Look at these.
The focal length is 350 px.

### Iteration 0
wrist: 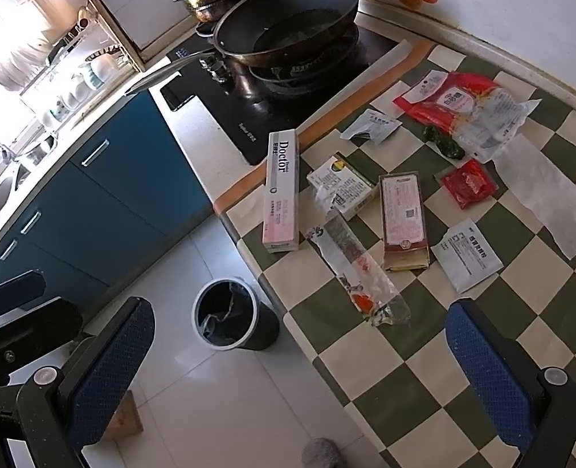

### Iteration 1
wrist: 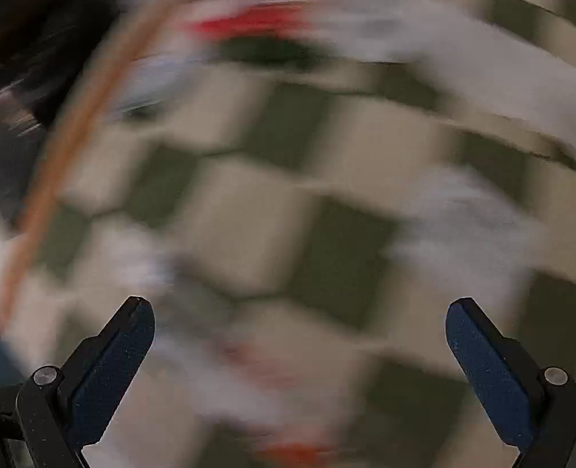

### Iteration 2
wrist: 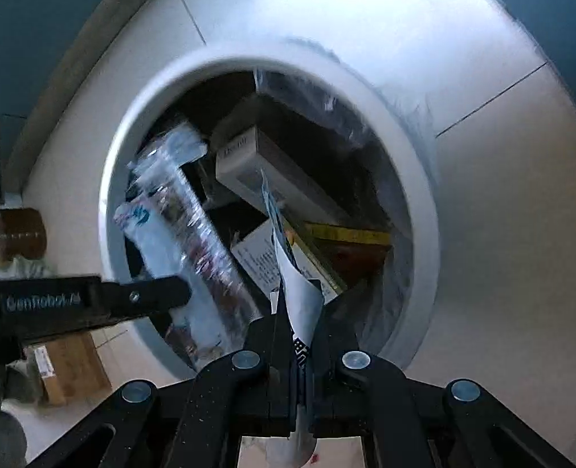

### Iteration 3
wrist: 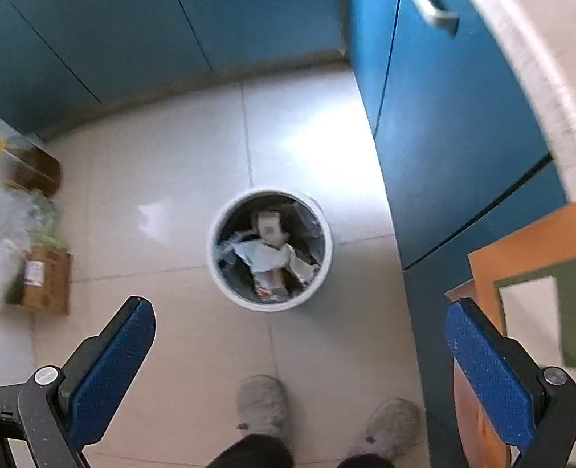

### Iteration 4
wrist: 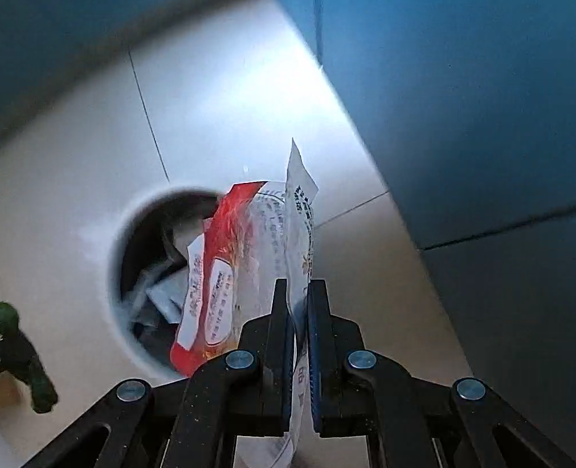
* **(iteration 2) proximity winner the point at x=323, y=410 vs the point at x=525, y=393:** The point at x=323, y=410
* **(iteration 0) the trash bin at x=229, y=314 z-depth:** 119.9 cm
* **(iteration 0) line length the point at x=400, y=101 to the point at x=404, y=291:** 33.2 cm
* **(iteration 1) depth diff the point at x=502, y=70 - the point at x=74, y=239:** -5.3 cm
